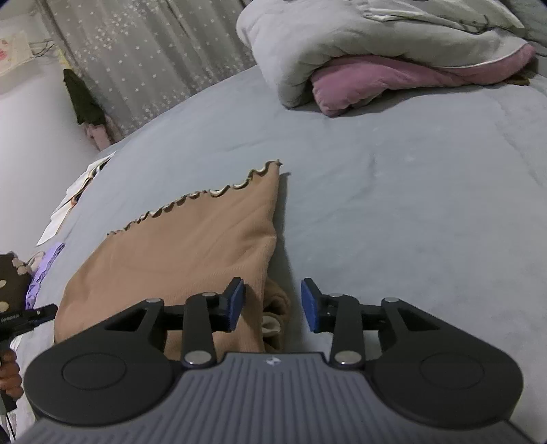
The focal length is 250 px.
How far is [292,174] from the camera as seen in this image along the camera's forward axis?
0.320m

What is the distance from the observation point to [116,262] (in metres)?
0.332

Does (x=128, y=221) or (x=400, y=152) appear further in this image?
(x=128, y=221)

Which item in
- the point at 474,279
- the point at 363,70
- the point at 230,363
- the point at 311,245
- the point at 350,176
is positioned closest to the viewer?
the point at 230,363

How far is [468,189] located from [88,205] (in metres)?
1.031

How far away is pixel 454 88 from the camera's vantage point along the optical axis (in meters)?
0.308

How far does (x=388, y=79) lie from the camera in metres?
0.317

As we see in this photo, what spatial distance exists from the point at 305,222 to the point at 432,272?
132 mm

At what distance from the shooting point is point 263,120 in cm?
50.1

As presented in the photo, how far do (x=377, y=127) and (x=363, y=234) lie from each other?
0.608 feet

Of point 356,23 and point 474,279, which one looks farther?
point 356,23

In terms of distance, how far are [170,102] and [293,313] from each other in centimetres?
251.1

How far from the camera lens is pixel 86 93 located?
1.760 metres

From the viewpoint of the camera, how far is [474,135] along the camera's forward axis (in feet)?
0.734

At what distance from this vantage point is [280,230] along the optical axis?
0.260 m

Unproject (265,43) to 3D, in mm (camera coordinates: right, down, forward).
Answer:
(-19, -373, 433)

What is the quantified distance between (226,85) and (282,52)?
2.500 feet

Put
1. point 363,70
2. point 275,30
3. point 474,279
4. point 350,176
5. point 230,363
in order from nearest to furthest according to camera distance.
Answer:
point 230,363
point 474,279
point 350,176
point 363,70
point 275,30

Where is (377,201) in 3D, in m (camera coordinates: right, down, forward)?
(0.098, -0.021, 0.231)

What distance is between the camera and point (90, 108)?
5.896 feet

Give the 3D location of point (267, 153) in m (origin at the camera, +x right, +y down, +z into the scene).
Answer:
(-0.012, -0.108, 0.388)

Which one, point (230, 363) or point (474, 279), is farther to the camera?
point (474, 279)

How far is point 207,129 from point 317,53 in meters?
0.379
